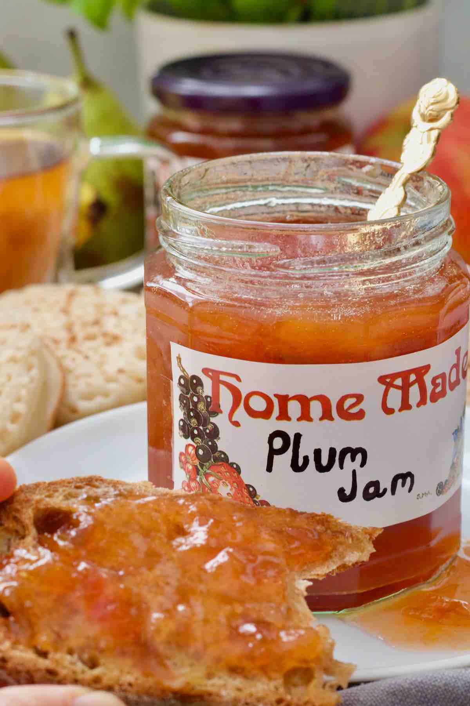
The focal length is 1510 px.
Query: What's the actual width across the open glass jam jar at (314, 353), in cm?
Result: 7.7
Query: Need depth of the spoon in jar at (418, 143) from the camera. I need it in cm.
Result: 35.9
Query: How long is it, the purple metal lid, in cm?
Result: 6.8
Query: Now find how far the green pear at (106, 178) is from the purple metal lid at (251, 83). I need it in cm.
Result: 9.5
